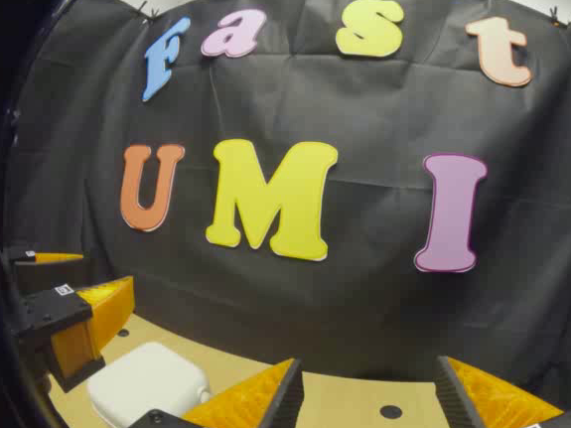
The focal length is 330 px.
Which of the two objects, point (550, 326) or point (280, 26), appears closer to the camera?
point (550, 326)

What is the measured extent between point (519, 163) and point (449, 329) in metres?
0.516

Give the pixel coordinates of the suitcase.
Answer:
(146,384)

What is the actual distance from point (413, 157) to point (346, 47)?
390 millimetres

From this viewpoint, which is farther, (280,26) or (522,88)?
(280,26)

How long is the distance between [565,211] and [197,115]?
42.16 inches

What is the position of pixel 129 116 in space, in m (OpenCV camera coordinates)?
(-0.576, -0.400, 1.032)

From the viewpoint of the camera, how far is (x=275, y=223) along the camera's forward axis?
0.825 meters

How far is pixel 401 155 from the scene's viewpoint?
0.723 metres

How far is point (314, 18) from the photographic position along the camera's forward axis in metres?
0.778

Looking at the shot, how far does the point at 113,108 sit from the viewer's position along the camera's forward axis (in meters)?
1.073

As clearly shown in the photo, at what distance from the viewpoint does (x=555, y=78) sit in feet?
1.954

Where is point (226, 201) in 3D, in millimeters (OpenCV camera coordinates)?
(-157, -42, 866)

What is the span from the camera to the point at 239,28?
2.871 feet

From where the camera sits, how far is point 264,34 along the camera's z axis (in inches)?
33.00

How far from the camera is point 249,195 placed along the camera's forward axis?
841 mm

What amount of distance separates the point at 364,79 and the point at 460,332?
771mm
